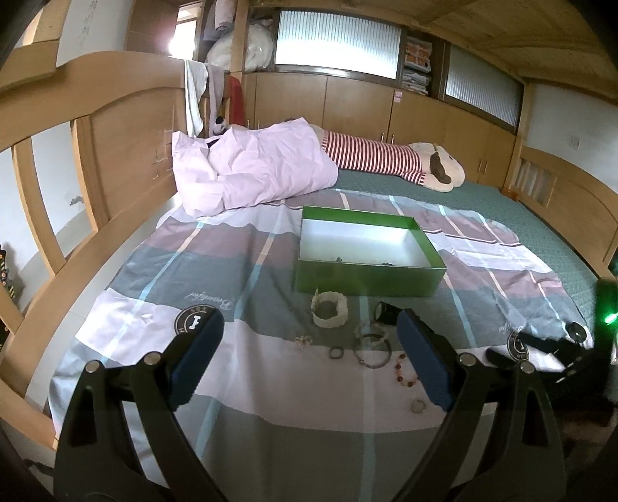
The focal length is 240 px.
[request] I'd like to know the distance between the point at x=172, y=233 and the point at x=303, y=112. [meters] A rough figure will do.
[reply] 0.99 meters
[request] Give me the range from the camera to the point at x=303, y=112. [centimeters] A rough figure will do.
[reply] 115 centimeters
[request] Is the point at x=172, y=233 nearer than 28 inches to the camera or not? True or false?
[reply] True
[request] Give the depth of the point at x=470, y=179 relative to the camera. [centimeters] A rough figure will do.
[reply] 131 centimeters
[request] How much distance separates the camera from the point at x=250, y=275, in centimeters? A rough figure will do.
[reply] 43 centimeters
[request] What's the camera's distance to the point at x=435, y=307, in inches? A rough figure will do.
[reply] 16 inches
